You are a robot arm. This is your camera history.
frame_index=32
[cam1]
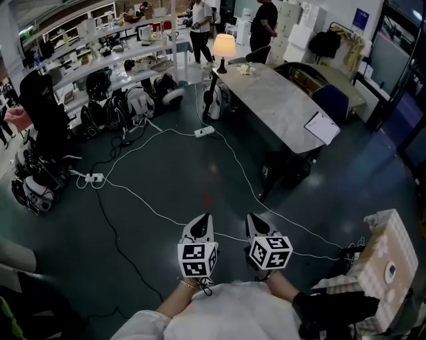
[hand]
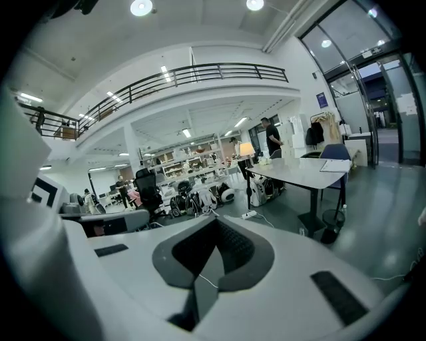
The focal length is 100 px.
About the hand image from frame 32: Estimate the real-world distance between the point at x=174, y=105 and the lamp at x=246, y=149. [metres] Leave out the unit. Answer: 1.95
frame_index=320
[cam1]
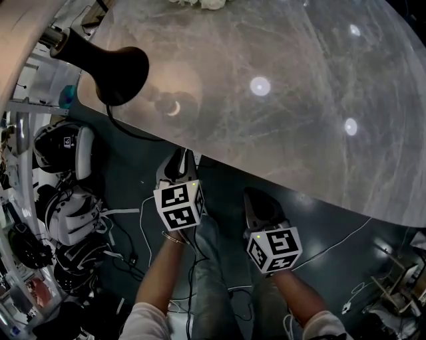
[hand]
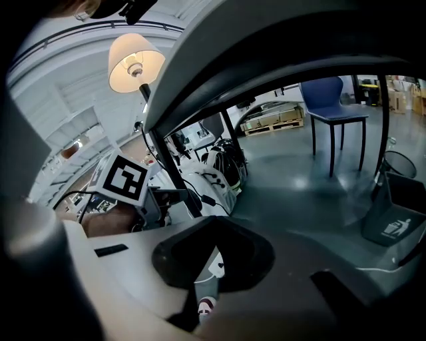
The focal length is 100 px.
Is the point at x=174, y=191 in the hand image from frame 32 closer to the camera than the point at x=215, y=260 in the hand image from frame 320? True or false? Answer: False.
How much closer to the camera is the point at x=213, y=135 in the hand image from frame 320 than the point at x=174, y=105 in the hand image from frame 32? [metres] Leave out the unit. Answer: 0.91
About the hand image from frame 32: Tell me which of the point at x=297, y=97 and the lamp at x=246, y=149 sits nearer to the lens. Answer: lamp at x=246, y=149
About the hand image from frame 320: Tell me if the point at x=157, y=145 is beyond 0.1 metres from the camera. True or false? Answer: True.
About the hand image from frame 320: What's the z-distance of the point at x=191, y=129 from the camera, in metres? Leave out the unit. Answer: 4.40
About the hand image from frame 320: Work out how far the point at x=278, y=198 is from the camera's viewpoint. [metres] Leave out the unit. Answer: 0.64
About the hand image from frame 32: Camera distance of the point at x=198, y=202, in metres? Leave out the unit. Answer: 1.98
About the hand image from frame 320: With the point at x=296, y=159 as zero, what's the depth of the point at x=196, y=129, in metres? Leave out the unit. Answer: 3.83
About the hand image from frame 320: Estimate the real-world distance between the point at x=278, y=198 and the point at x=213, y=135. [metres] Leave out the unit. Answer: 0.89
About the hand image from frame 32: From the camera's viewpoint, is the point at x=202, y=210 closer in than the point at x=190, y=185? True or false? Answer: True.
